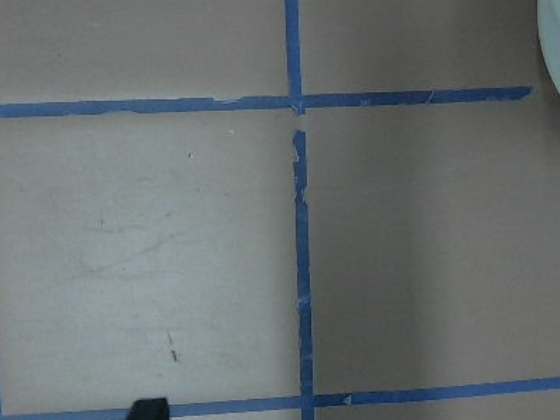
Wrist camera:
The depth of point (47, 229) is 50.8 centimeters.
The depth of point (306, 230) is 51.4 centimeters.
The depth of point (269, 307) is 52.1 centimeters.
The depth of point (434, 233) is 51.7 centimeters.
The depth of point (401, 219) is 51.5 centimeters.
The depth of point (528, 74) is 50.1 centimeters.
